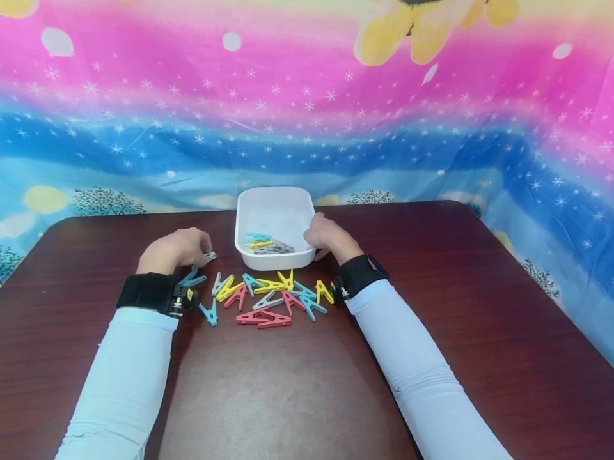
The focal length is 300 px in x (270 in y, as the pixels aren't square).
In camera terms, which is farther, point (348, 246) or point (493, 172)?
point (493, 172)

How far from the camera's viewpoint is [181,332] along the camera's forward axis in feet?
1.591

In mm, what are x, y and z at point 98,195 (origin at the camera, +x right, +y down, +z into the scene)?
(-445, -81, 650)

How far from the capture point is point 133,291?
0.394 m

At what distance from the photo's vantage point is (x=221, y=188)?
0.682 meters

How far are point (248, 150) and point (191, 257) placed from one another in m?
0.259

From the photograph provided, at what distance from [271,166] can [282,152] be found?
0.166 feet

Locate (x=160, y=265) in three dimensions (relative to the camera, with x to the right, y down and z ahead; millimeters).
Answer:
(-205, 55, 423)

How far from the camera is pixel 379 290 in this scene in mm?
445

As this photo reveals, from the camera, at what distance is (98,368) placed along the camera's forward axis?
0.345m

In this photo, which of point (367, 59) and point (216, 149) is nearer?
point (367, 59)

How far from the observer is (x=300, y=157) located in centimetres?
62.2

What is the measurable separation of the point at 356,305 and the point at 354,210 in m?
0.389

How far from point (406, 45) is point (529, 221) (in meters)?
0.444

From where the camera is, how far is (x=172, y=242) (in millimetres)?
466

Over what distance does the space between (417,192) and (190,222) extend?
22.10 inches

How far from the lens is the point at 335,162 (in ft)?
2.124

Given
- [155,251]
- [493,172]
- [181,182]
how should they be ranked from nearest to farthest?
[155,251]
[181,182]
[493,172]

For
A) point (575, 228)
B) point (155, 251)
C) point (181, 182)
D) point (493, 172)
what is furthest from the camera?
point (493, 172)

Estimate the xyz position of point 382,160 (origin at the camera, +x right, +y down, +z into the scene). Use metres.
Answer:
(0.175, -0.179, 0.697)

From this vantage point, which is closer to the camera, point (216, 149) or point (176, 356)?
point (176, 356)

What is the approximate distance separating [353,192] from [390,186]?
93 millimetres

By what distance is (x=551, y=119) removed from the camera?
1.828 feet
